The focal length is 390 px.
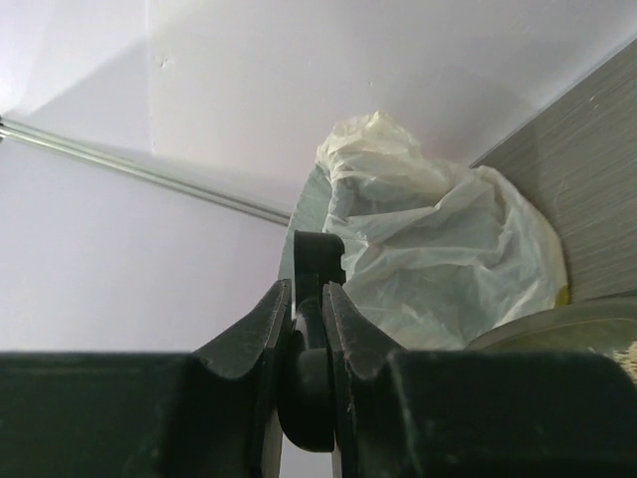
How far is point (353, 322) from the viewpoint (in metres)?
0.10

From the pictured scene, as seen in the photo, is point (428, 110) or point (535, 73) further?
point (428, 110)

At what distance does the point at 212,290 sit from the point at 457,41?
0.70 metres

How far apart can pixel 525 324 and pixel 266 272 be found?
710 mm

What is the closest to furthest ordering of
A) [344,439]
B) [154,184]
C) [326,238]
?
[344,439], [326,238], [154,184]

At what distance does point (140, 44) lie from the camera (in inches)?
24.66

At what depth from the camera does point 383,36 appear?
1.754 feet

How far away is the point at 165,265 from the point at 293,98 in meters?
0.49

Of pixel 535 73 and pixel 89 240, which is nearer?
pixel 535 73

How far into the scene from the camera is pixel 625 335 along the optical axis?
340 millimetres

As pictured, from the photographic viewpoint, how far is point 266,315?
106mm

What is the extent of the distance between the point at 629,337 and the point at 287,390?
380mm

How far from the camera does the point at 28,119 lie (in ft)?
2.85

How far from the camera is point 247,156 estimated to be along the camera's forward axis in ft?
2.75

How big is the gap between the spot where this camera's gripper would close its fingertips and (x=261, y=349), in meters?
0.07

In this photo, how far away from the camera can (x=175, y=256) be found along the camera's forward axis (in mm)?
918

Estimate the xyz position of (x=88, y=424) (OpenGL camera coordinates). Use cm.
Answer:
(-1.8, -1.4, -3.1)

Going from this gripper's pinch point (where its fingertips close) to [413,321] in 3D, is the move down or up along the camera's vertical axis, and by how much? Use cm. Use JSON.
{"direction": "down", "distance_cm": 7.4}

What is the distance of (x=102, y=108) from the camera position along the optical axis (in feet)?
2.57

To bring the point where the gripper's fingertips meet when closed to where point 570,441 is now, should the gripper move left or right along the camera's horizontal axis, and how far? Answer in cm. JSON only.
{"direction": "right", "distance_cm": 2.2}

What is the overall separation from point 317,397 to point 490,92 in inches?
24.22

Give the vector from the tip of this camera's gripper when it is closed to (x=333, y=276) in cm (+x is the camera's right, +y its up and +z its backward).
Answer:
(1.3, 0.1, -4.7)

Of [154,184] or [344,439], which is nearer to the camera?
[344,439]

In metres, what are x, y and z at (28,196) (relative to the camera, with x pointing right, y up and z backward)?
(-0.640, 0.105, -0.869)

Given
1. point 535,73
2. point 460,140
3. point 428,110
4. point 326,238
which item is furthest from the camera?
point 460,140

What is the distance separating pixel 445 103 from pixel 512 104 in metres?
0.10

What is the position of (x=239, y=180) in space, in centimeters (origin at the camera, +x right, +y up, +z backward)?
(-17.5, 14.9, -92.9)
